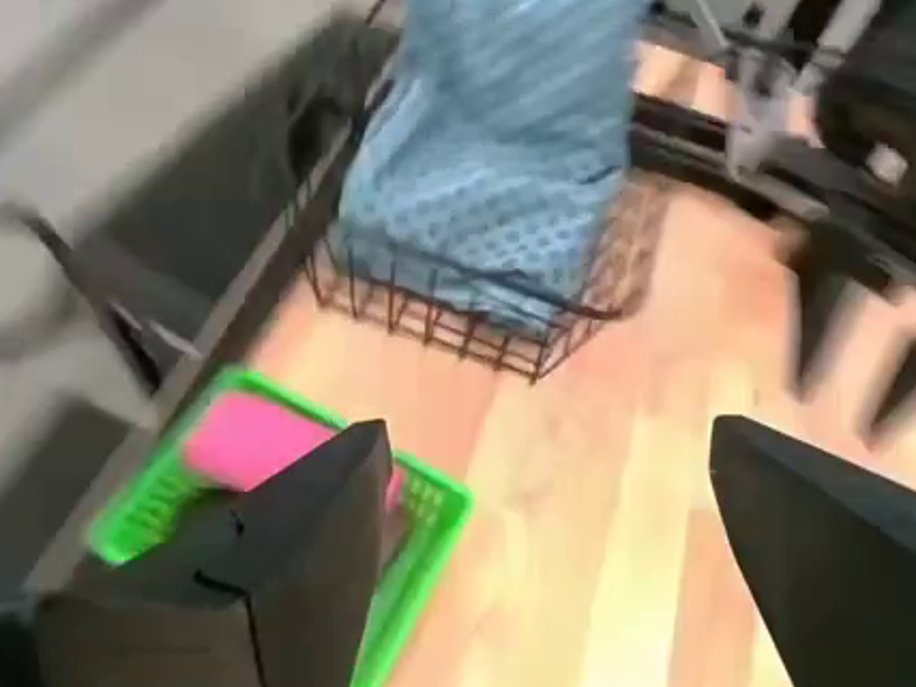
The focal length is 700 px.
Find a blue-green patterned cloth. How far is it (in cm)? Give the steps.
Location: (492, 159)
Opposite edges: (387, 102), (627, 163)
Span in pixels = √((627 − 387)² + (163 − 102)²) = 248 px
True span ≈ 17.9 cm
Distance = focal length × true span ÷ span in pixels = 700 × 17.9 ÷ 248 = 50.5 cm
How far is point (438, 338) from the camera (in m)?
0.47
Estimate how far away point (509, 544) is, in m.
0.40
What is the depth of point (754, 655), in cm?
39.1
